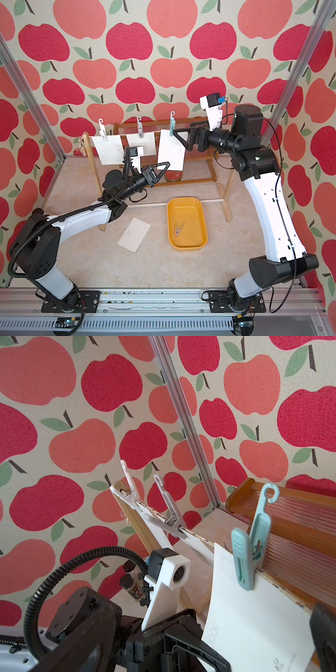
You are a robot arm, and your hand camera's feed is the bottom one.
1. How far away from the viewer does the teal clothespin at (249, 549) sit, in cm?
around 13.5 centimetres
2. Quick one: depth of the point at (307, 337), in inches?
around 13.5 inches
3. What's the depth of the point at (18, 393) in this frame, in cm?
around 62.4 centimetres
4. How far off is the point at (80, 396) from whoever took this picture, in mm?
around 677 millimetres
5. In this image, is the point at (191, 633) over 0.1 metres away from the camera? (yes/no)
yes
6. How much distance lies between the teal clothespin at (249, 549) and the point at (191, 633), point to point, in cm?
around 15.1 centimetres
